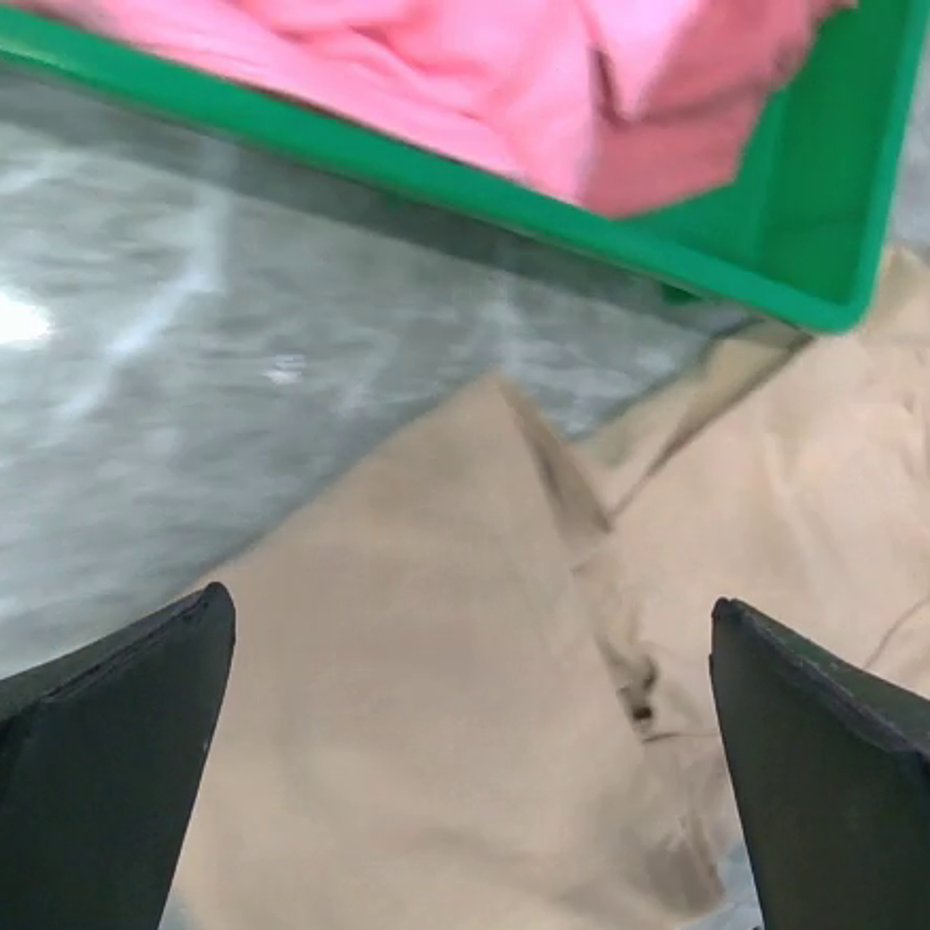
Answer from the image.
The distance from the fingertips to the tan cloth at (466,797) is 22.5 cm.
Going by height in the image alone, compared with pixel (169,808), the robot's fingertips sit higher.
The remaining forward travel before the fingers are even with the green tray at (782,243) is 23.8 cm.
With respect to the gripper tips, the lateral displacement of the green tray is 12.4 cm to the right.
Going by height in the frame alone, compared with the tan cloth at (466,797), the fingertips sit higher.
